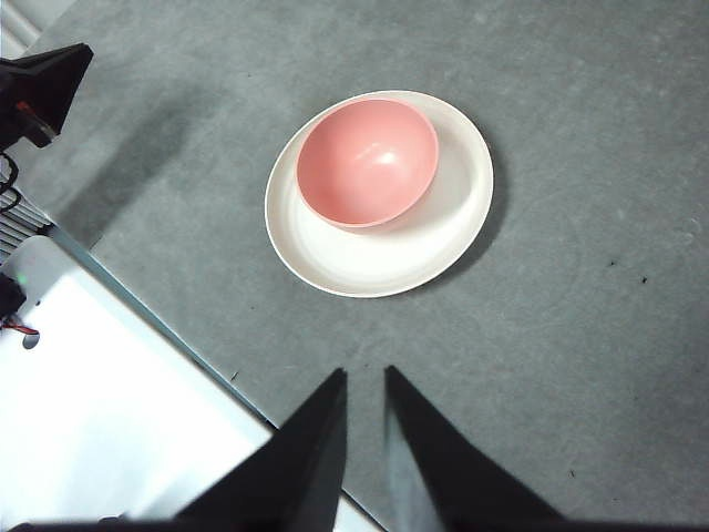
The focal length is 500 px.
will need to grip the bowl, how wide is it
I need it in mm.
122 mm
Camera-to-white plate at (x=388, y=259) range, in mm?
423 mm
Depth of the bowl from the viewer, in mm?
457 mm
